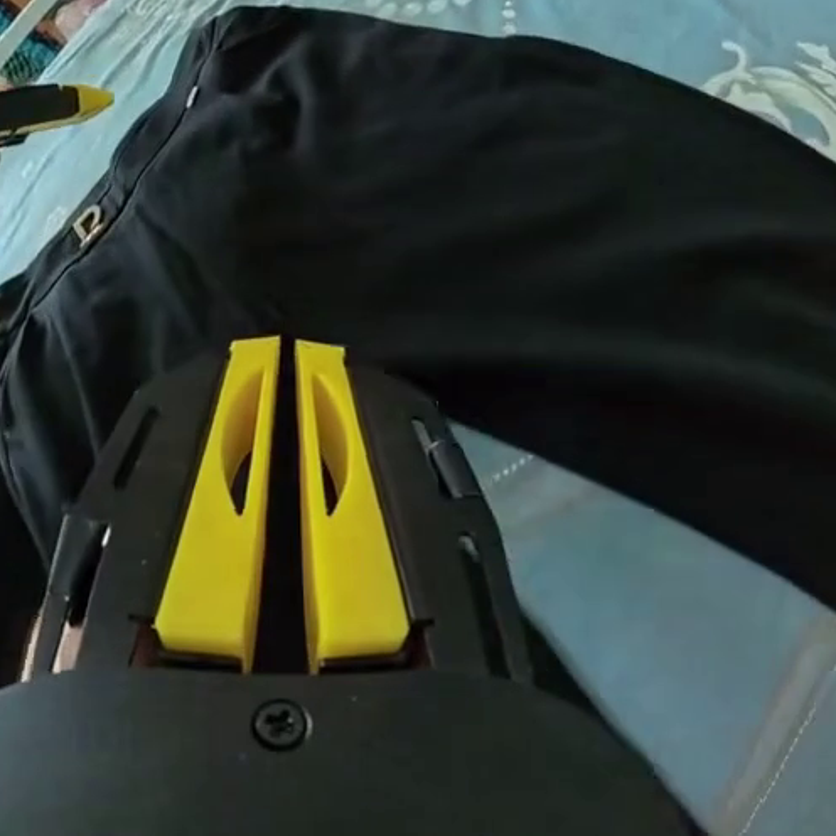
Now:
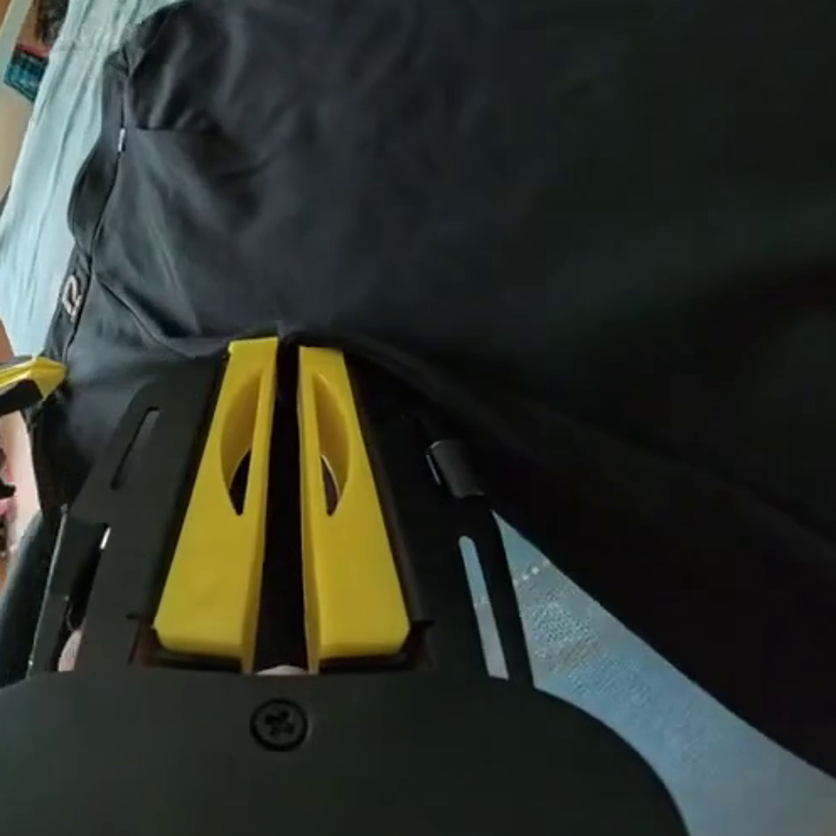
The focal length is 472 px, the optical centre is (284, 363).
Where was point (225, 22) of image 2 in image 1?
[345, 34]
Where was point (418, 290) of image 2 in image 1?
[482, 246]
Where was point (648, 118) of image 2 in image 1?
[638, 177]
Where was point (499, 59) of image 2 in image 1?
[554, 125]
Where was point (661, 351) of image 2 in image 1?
[638, 296]
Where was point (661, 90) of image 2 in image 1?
[647, 164]
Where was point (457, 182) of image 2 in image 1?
[517, 187]
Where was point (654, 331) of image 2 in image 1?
[635, 285]
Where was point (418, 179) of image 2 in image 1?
[489, 180]
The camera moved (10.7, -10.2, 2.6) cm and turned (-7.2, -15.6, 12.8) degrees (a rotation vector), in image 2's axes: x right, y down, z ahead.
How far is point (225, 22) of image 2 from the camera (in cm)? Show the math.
Match in image 1: (345, 34)
Lens distortion: too large to triangulate
Estimated depth ≈ 27.4 cm
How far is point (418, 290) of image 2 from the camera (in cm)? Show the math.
Match in image 1: (482, 246)
Lens distortion: too large to triangulate
Estimated depth ≈ 18.8 cm
